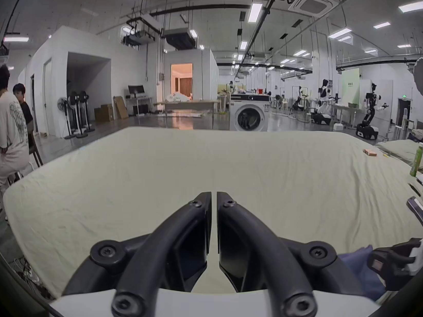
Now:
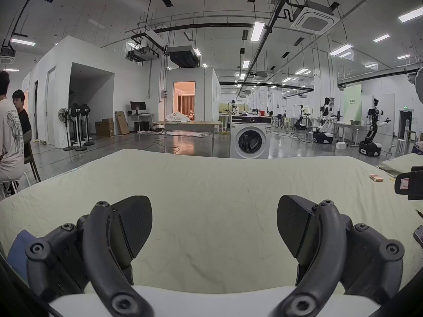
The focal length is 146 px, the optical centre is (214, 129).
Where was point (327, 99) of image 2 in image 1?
[325, 81]
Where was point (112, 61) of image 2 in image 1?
[108, 47]
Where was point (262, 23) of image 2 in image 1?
[260, 5]
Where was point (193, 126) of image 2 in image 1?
[193, 104]
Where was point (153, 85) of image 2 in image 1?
[150, 69]
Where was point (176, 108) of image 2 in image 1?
[174, 90]
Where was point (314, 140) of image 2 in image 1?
[311, 121]
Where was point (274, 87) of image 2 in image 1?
[272, 68]
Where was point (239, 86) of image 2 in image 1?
[237, 67]
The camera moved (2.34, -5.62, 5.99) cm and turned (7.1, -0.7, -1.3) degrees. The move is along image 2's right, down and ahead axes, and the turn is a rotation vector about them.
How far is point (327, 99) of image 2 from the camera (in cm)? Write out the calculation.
Match in image 1: (325, 81)
Lens distortion: too large to triangulate
Estimated depth: about 392.6 cm
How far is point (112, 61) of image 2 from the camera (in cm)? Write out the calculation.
Match in image 1: (108, 47)
Lens distortion: too large to triangulate
Estimated depth: about 411.3 cm
